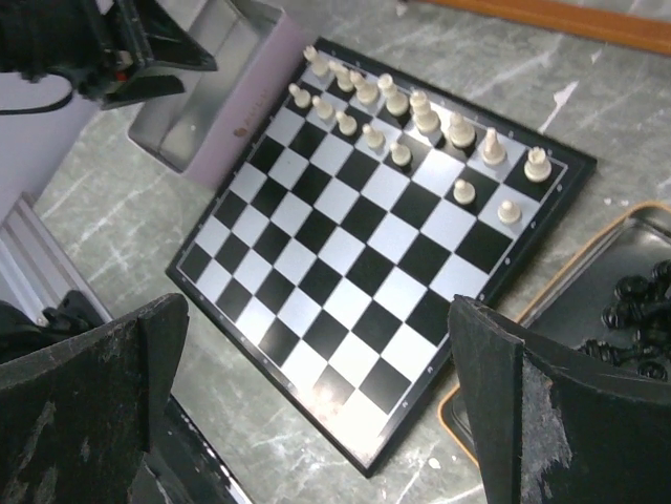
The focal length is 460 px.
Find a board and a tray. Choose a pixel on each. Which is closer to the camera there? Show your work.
Board: at (330, 254), depth ≈ 38.7 cm
Tray: at (651, 235), depth ≈ 30.2 cm
Depths: 30.2 < 38.7
Answer: tray
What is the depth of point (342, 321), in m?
0.369
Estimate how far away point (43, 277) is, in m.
0.566
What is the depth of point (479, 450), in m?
0.119
